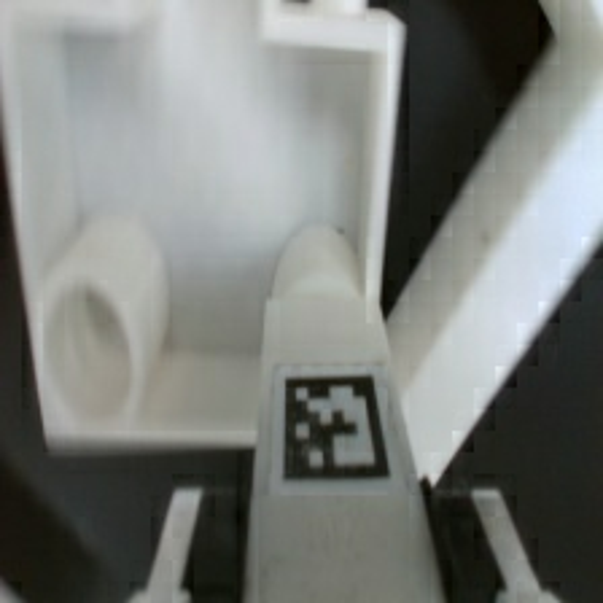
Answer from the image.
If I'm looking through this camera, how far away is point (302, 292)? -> 104 mm
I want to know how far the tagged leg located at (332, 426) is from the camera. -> 80 mm
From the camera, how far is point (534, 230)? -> 114 mm
